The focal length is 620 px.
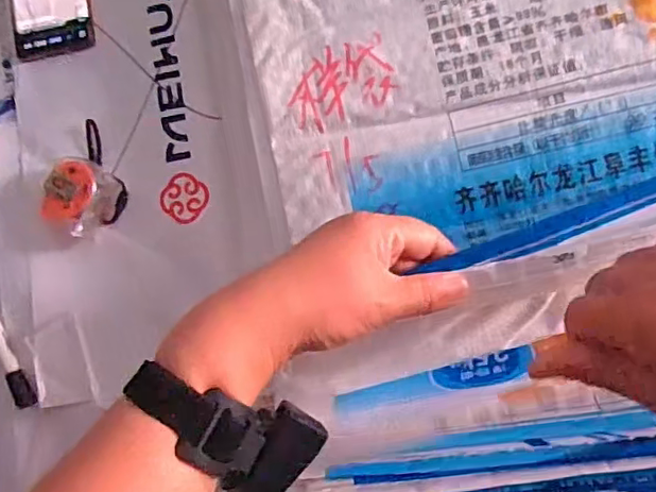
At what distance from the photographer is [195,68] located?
549 mm

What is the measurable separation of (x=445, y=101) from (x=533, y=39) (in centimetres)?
7.7

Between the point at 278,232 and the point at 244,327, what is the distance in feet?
0.598

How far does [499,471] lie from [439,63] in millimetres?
291

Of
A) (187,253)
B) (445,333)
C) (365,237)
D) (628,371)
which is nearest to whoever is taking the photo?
(628,371)

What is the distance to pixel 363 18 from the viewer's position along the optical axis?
19.11 inches

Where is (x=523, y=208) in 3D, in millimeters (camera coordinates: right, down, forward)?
(146, -27, 457)

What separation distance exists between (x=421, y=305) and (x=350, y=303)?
47 mm

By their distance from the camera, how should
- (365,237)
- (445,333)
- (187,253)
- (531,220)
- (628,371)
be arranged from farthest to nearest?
(187,253) > (531,220) > (445,333) > (365,237) > (628,371)

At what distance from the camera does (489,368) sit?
16.63 inches

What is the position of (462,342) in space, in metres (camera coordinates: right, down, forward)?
(0.087, 0.063, 0.396)

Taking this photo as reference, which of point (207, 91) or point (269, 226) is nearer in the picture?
point (269, 226)

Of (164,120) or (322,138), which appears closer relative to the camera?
(322,138)

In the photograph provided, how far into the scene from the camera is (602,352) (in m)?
0.295

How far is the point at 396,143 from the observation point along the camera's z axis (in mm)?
467

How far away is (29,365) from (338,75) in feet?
1.181

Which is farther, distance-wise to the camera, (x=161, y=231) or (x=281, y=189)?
(x=161, y=231)

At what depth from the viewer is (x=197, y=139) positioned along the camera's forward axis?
0.545 meters

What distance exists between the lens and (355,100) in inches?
18.69

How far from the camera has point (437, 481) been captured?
0.362 metres

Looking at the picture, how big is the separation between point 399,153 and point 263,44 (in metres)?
0.141

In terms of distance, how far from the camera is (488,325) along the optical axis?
388 mm

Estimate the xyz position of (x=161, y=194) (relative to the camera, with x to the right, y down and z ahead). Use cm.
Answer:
(-14.3, -4.4, 54.3)
